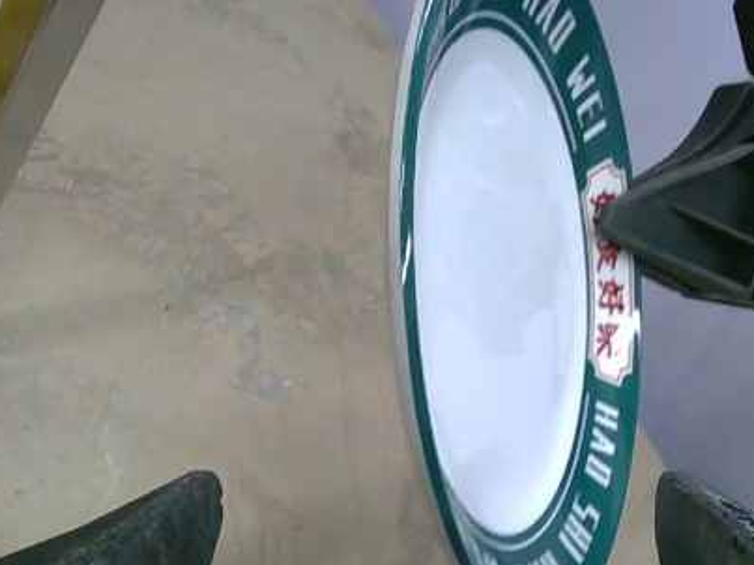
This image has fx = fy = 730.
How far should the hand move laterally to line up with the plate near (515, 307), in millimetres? right: 21
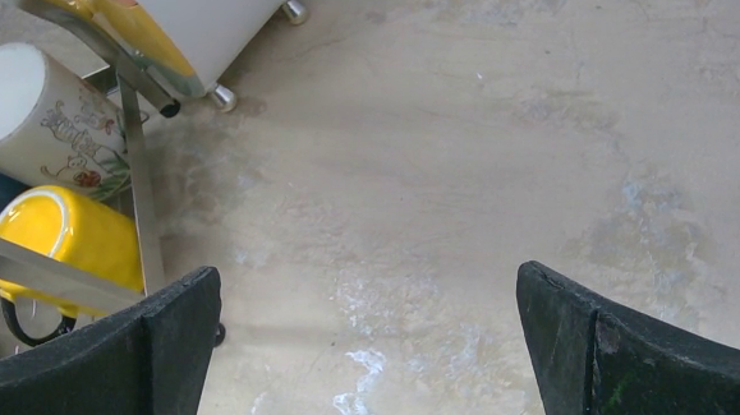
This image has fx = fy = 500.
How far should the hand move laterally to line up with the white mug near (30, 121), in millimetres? left: 251
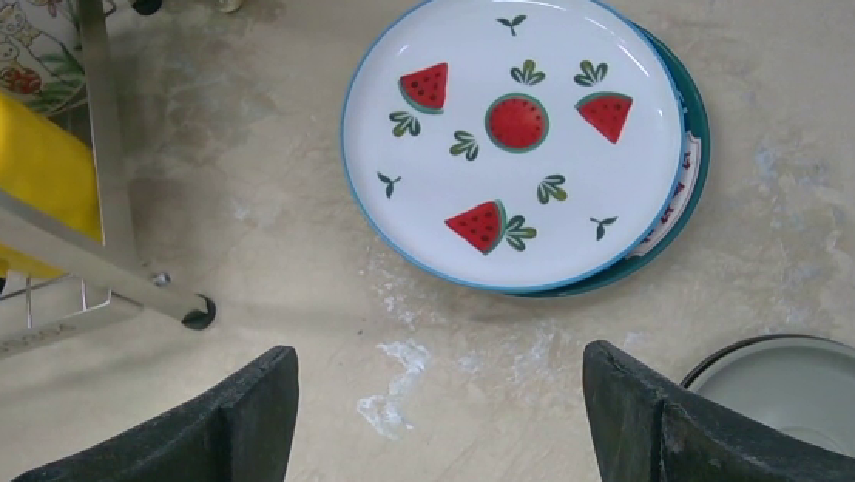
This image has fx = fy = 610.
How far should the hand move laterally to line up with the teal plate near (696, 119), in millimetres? right: 154
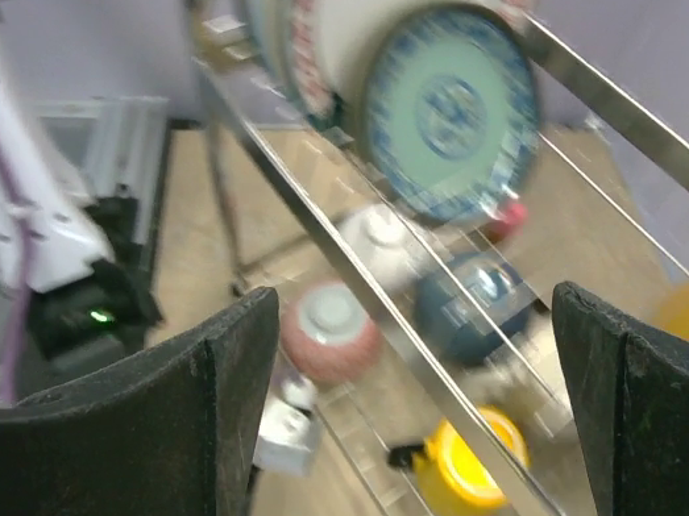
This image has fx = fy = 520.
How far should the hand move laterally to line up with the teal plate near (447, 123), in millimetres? right: 23
